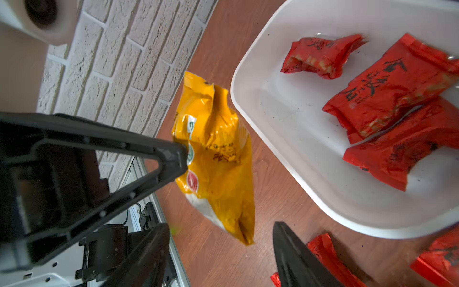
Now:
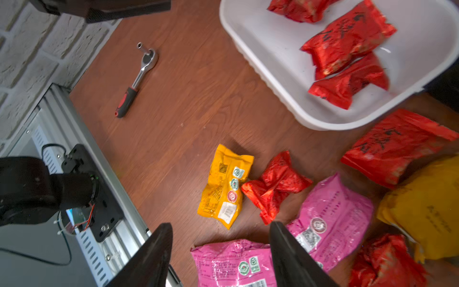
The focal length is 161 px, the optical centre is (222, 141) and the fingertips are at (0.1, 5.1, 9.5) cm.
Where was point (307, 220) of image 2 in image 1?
out of view
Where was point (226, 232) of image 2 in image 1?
out of view
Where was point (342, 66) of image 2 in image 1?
[387, 124]
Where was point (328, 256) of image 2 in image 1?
out of view
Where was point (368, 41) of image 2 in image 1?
[421, 89]
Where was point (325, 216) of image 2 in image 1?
out of view
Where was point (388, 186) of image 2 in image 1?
out of view
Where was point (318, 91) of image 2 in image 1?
[355, 161]
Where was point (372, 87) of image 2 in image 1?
[448, 151]
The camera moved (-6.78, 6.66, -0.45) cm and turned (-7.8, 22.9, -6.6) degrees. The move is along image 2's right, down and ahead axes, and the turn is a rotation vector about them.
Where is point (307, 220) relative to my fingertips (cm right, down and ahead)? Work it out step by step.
In image 1: out of view, so can't triangulate
Estimated depth ≈ 19.0 cm
Right of the camera ≈ 10.1 cm
Down from the camera ≈ 8.7 cm
From the fingertips = (right, down, depth) - fingertips = (10.1, 8.7, 19.0) - (0.1, 5.1, 9.5) = (10.0, 3.6, 9.5) cm
Is that point where the fingertips would close? no
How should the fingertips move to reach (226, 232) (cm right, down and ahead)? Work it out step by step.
In image 1: out of view, so can't triangulate
Estimated depth ≈ 24.8 cm
Right of the camera ≈ 0.6 cm
Down from the camera ≈ 13.1 cm
From the fingertips = (right, down, depth) - fingertips = (0.6, 13.1, 24.8) - (0.1, 5.1, 9.5) = (0.5, 8.0, 15.3) cm
Is that point where the fingertips would close? no
